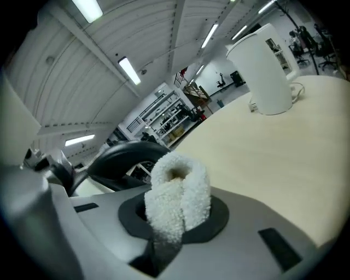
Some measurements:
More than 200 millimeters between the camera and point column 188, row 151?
Yes
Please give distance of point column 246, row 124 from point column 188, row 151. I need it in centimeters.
About 28.9 centimeters
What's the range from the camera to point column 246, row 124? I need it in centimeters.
About 24.6 centimeters
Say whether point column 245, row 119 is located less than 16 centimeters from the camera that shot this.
No
